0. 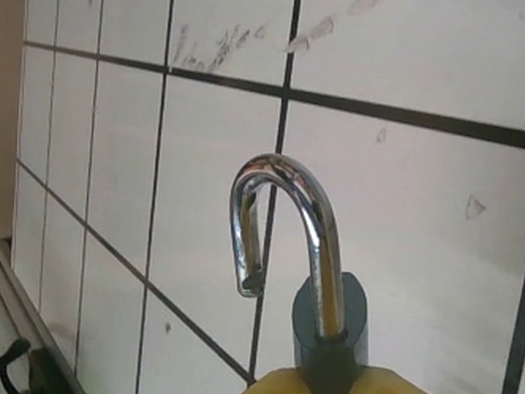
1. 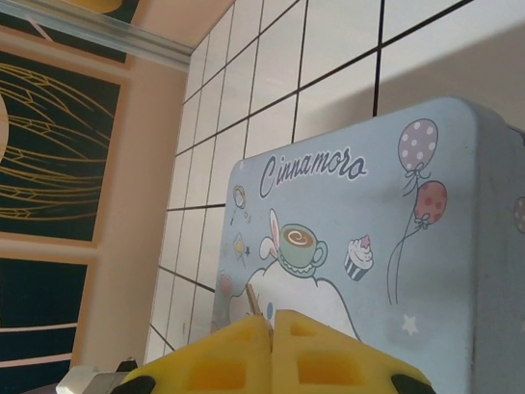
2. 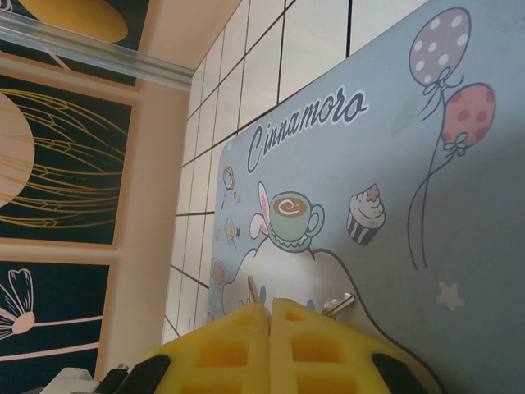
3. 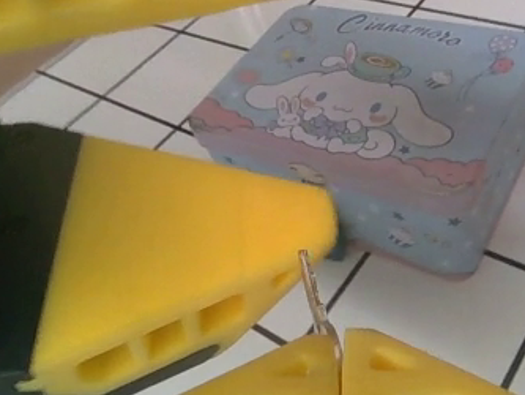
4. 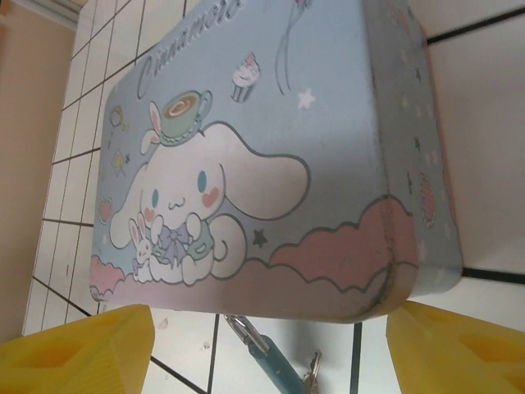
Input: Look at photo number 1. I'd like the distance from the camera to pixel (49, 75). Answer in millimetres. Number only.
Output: 684
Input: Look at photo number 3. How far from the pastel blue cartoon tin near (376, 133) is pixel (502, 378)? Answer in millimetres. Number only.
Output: 133
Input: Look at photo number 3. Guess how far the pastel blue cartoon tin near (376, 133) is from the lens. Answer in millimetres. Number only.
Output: 317
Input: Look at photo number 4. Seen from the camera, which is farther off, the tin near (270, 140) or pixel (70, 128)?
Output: pixel (70, 128)
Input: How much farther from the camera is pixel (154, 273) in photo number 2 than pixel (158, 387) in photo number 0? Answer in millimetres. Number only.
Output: 421
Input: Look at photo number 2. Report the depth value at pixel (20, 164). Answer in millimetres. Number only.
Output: 620
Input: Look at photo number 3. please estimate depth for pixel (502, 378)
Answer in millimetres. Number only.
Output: 292
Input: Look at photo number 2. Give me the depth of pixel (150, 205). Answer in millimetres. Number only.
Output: 718
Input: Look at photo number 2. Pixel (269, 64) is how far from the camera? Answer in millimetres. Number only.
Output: 344
